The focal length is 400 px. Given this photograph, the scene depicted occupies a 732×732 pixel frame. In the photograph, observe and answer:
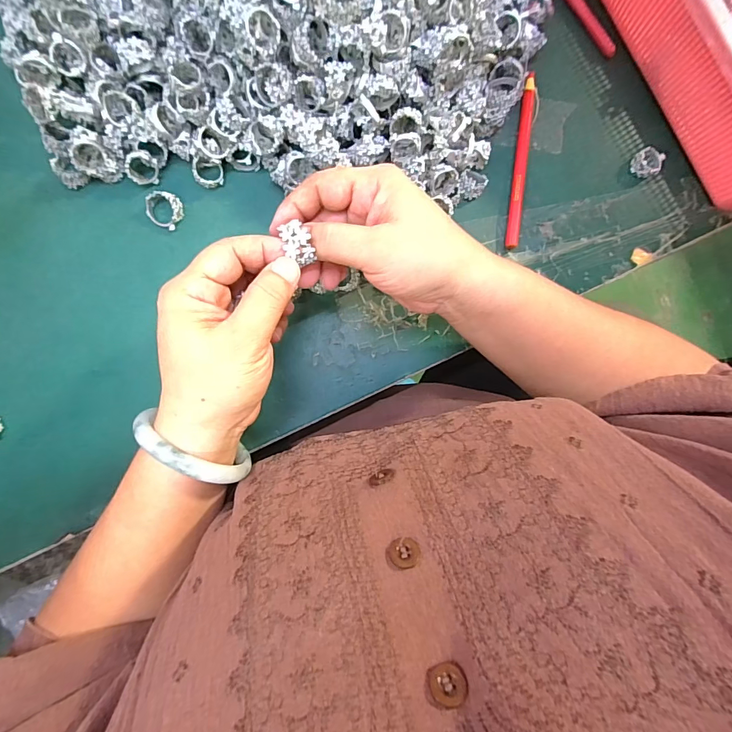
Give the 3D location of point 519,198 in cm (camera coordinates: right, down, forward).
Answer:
(12.0, -13.2, 31.7)

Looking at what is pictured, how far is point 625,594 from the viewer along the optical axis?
0.460 ft

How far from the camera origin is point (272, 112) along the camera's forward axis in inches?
11.18

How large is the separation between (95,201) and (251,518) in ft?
0.869

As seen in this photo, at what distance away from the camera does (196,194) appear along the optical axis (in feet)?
1.000

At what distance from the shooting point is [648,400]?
0.237 meters

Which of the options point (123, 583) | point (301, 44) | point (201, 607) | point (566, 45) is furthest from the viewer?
point (566, 45)

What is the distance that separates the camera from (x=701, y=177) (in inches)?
12.83

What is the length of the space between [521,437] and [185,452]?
0.169 metres

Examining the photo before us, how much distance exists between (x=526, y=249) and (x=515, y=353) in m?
0.111

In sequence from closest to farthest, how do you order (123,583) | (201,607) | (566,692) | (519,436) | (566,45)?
1. (566,692)
2. (201,607)
3. (519,436)
4. (123,583)
5. (566,45)

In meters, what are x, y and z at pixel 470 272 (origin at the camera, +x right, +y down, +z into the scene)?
(0.057, -0.051, 0.219)

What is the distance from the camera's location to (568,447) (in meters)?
0.189

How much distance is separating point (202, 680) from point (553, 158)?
1.303 feet

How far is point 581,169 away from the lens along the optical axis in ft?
1.085

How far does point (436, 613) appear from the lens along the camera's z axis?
0.156 m

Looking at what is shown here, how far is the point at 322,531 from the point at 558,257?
0.280 m

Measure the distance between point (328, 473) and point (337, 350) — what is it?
12.1 centimetres

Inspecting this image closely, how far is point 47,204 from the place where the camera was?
29.9 cm

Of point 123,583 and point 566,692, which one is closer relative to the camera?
point 566,692

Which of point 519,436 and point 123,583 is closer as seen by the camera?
point 519,436

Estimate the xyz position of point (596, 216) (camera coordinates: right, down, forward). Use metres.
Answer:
(0.189, -0.122, 0.330)

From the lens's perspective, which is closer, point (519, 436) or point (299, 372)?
point (519, 436)
